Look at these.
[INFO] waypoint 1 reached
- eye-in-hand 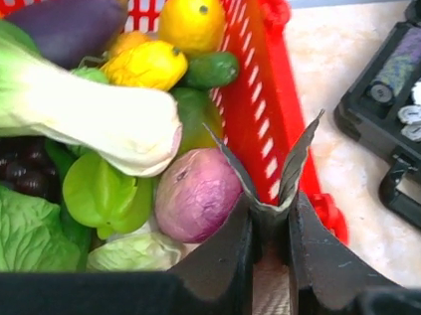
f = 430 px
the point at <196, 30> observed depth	36 cm
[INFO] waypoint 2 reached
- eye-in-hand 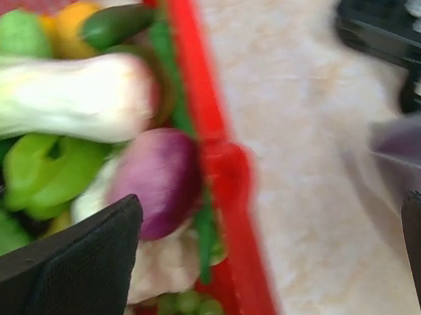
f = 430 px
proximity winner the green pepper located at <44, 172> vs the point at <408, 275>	the green pepper located at <44, 172>
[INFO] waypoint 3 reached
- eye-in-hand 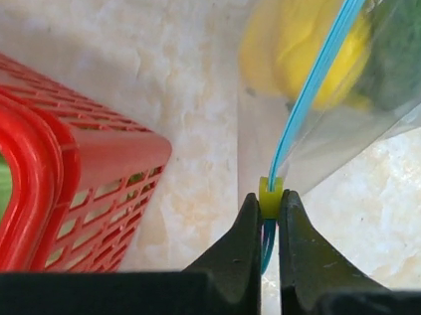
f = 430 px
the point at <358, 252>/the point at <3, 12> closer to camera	the point at <358, 252>
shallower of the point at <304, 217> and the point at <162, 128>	the point at <304, 217>
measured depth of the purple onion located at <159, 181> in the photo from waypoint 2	26 cm
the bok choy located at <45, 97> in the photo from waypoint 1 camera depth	29 cm
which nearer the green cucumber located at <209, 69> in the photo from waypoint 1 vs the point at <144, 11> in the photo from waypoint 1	the green cucumber located at <209, 69> in the photo from waypoint 1
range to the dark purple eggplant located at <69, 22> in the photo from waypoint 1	37 cm
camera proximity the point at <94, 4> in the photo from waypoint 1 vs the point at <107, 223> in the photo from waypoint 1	the point at <107, 223> in the photo from waypoint 1
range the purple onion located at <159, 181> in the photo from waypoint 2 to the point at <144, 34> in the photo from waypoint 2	18 cm
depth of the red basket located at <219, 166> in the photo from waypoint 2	18 cm
